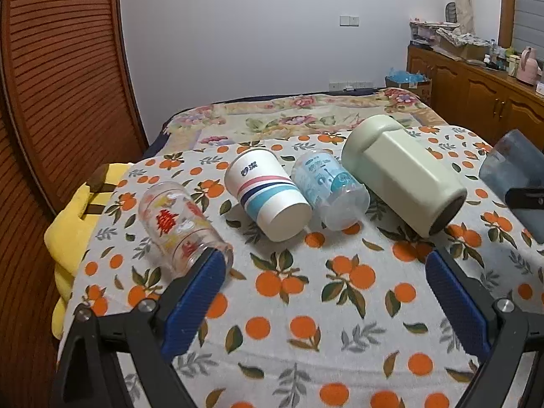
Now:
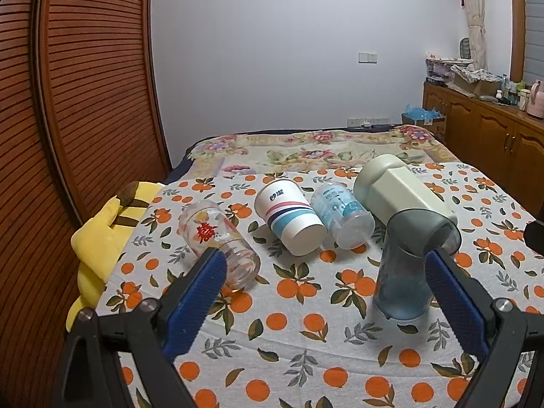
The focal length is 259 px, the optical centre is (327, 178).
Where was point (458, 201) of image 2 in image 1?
[458, 168]
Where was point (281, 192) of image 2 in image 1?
[255, 164]
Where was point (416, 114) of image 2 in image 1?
[400, 77]
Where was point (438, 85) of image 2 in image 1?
[422, 48]
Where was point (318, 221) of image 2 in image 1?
[302, 199]
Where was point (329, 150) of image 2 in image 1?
[311, 114]
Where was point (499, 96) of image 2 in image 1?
[487, 60]
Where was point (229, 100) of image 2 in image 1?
[206, 70]
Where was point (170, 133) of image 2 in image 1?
[147, 109]
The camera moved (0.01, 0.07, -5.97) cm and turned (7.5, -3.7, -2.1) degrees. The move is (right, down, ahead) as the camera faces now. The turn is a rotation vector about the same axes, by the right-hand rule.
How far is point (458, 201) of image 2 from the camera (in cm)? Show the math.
In image 1: (458, 168)
Lens distortion: too large to triangulate
Depth ~ 42.4 cm
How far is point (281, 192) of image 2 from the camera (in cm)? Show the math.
In image 1: (255, 164)
Lens distortion: small
Corrected for the turn = (255, 164) rotated by (-7.5, 3.7, 2.1) degrees = (273, 196)
Disparity in x = 273 - 281 = -8 px, too small to triangulate
Depth ~ 32.5 cm
